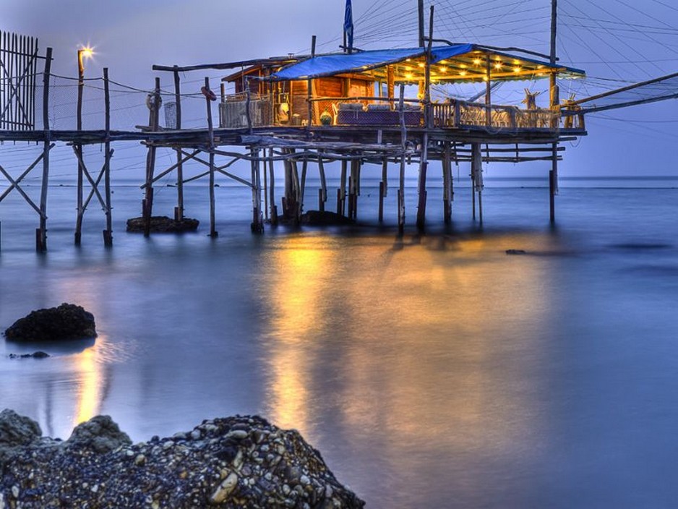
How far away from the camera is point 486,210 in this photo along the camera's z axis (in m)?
57.6

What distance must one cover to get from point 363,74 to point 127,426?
22498mm

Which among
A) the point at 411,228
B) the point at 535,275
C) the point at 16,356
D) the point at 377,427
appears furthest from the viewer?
the point at 411,228

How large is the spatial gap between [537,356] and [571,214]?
41.2 metres

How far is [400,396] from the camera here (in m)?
10.7

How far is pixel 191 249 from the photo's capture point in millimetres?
26938

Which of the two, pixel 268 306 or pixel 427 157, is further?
pixel 427 157

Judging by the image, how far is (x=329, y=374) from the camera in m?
11.9

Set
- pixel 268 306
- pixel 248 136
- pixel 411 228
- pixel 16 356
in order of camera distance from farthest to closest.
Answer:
pixel 411 228 → pixel 248 136 → pixel 268 306 → pixel 16 356

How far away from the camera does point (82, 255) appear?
25453 millimetres

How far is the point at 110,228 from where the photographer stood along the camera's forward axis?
27.7 m

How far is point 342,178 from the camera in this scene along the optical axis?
37875mm

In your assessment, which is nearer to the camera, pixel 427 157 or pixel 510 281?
pixel 510 281

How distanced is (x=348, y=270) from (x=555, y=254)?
678 centimetres

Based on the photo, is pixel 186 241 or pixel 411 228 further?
pixel 411 228

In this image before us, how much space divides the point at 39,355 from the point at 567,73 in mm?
24803

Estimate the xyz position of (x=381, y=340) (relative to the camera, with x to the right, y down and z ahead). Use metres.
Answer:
(0.59, 1.20, 14.16)

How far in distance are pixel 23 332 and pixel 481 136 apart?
19.2m

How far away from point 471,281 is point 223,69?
12.5 m

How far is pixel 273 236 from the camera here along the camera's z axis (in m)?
30.5

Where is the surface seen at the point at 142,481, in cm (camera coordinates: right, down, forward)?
(-115, 132, 588)

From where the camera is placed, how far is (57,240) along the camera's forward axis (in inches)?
1220

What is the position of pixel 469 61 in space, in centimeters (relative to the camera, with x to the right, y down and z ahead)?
(403, -595, 3114)
